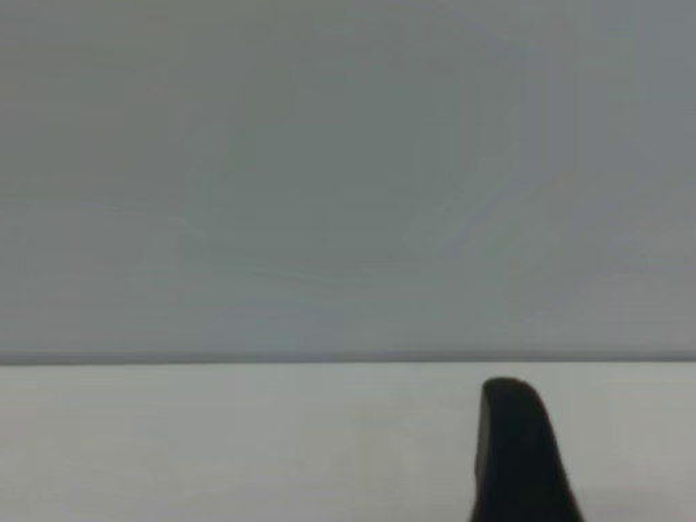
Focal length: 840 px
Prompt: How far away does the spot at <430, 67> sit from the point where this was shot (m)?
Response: approx. 0.624m

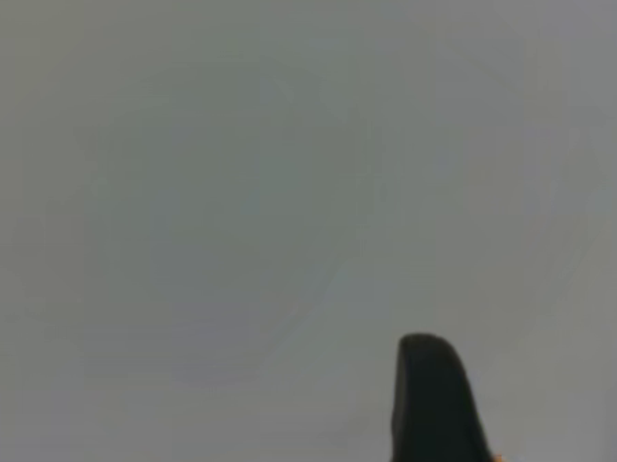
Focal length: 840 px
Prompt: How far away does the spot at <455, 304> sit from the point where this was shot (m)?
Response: approx. 0.806m

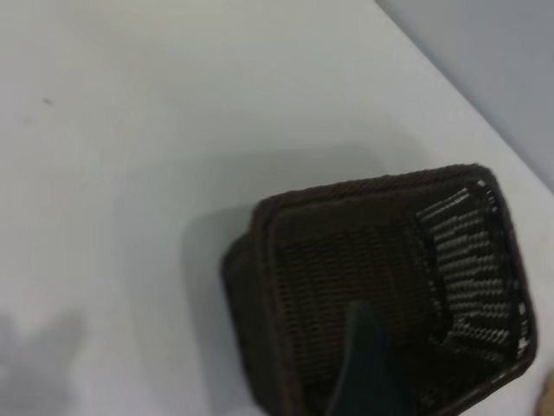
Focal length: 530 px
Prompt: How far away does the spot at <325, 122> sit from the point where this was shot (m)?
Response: approx. 0.545m

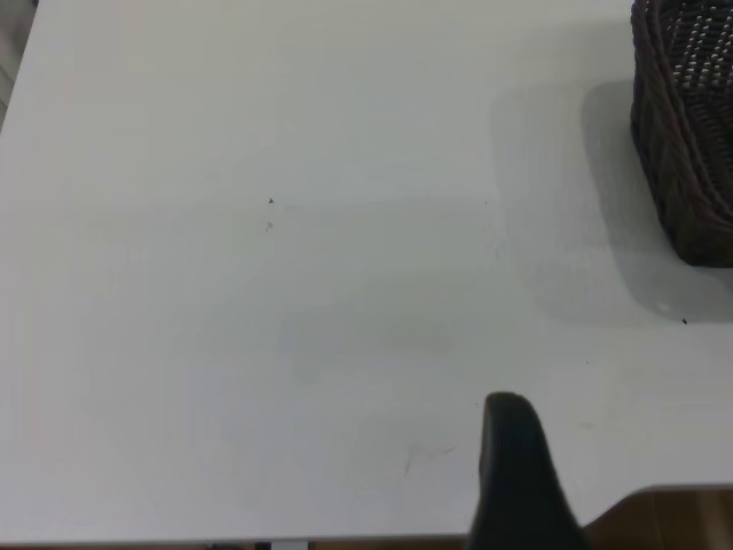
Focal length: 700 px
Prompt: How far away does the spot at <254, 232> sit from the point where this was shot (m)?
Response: approx. 0.495m

